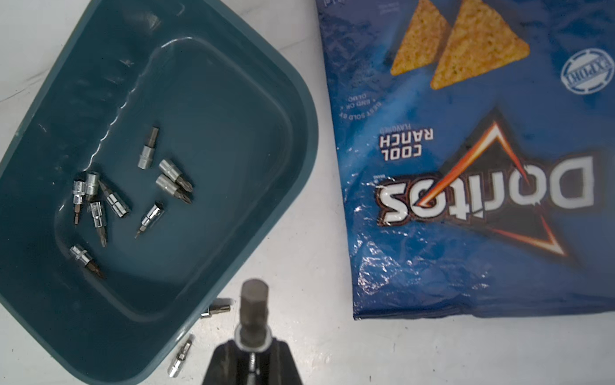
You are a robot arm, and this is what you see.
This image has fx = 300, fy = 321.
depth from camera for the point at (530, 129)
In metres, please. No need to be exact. Roughly 0.22 m
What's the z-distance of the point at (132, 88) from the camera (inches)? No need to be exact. Roughly 9 in
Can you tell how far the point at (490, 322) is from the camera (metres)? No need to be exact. Roughly 0.25 m
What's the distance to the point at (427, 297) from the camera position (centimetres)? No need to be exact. Roughly 23 cm
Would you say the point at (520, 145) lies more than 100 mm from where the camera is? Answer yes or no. Yes
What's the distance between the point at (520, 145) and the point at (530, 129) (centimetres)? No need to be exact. Roughly 1 cm
